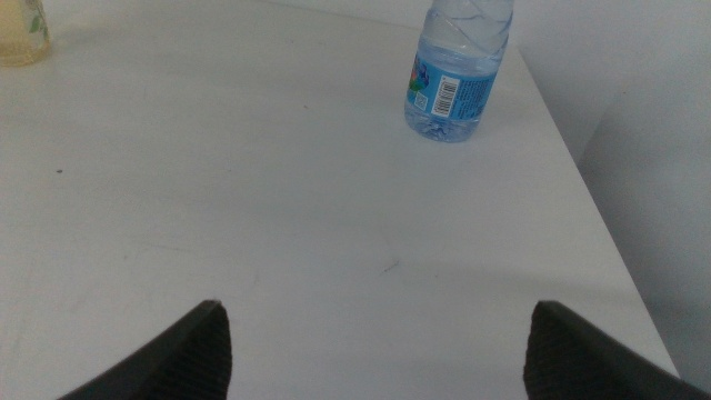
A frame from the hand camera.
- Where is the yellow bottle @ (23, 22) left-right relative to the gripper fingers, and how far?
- Left by 0.265 m.
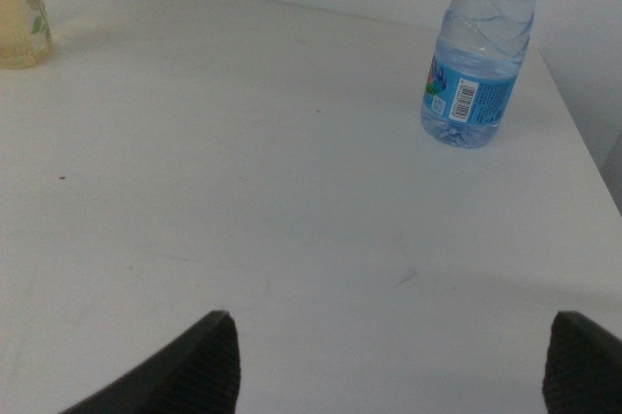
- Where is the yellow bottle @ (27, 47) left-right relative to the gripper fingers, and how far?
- Left by 0.269 m.
